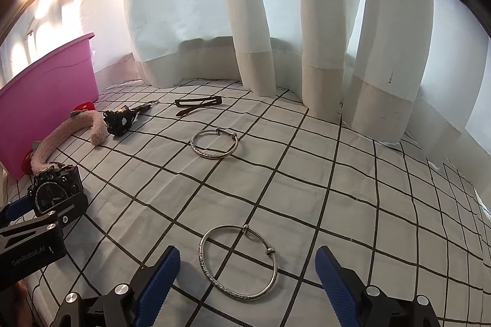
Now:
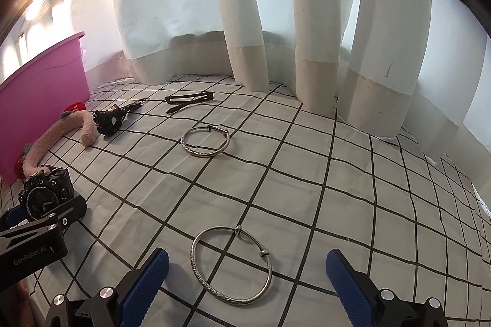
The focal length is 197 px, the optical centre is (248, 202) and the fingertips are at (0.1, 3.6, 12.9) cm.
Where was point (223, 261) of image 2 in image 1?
[230, 258]
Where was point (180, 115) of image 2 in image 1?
[189, 118]
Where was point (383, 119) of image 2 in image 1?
[386, 124]
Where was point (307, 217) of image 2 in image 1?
[311, 218]
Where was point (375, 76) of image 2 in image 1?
[378, 82]
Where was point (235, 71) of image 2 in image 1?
[243, 76]
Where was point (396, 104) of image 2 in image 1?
[398, 110]
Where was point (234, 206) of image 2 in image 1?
[240, 205]
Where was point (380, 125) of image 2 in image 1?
[383, 130]
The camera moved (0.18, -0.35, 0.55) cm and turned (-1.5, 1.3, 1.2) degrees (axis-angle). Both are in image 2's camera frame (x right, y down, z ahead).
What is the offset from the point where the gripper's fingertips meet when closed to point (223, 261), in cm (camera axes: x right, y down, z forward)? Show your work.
Same point in image 1: (230, 258)
Lens distortion: small
With the camera's turn undone = (230, 258) rotated by (1.5, -1.3, -1.2) degrees = (227, 253)
Disparity in y = 253 - 261 = -8 px, too small to triangulate
Depth ≈ 11.4 cm
Right of the camera ≈ -1.5 cm
Down from the camera ≈ 3.6 cm
Offset = (right, down, depth) - fingertips = (-1.5, 3.6, 11.4) - (0.1, 3.6, 12.9) = (-1.6, 0.0, -1.5) cm
Between the fingers? yes
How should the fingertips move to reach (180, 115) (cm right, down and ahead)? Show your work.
Same point in image 1: (189, 118)
Lens distortion: too large to triangulate
Depth ≈ 21.1 cm
Right of the camera ≈ -8.1 cm
Down from the camera ≈ -10.4 cm
Offset = (right, down, depth) - fingertips = (-8.1, -10.4, 21.1) - (0.1, 3.6, 12.9) = (-8.2, -14.0, 8.2) cm
Between the fingers? no
